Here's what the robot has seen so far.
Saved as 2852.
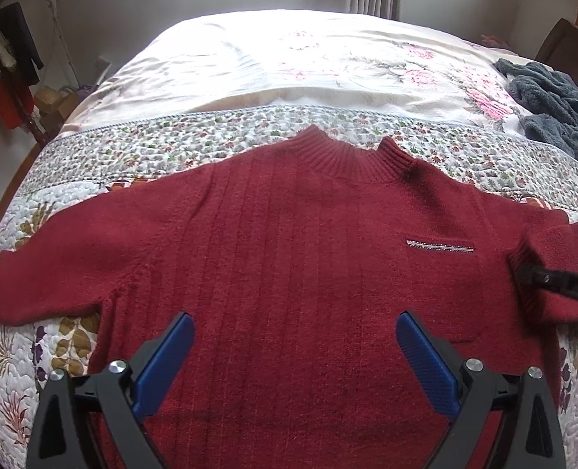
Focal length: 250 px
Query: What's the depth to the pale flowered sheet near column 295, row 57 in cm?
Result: Around 48.9 centimetres.
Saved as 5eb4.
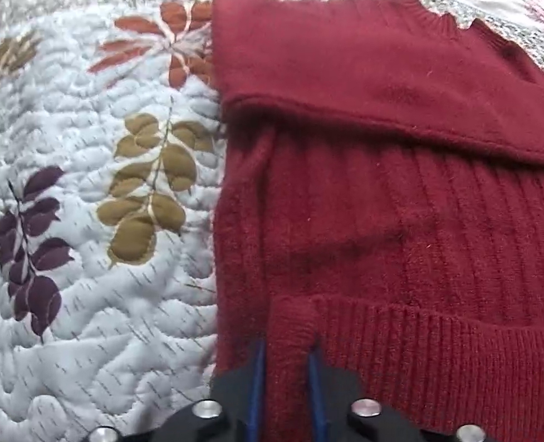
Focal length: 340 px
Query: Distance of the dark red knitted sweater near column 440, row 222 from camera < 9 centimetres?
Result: No.
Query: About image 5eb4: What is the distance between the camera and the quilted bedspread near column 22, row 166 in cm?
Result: Around 15.9 centimetres.
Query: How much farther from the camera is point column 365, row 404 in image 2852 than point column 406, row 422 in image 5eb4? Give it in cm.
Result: 7.9 centimetres.
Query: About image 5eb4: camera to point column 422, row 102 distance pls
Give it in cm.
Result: Around 22.0 centimetres.
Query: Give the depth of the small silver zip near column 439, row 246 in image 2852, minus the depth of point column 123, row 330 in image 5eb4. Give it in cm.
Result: 9.2 centimetres.
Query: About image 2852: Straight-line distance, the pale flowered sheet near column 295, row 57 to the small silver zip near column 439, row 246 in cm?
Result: Around 52.8 centimetres.
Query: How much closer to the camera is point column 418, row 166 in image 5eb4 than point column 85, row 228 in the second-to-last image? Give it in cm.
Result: 4.0 centimetres.
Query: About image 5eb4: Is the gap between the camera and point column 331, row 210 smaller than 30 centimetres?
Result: Yes.
